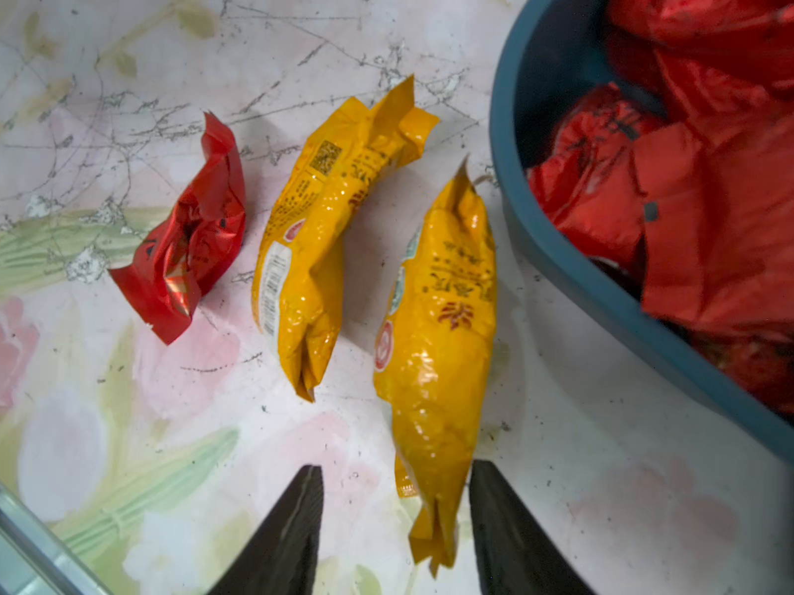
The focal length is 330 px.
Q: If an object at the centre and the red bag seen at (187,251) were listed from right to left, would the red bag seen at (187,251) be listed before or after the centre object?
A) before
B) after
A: B)
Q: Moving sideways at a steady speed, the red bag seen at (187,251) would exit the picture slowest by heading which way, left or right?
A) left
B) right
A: B)
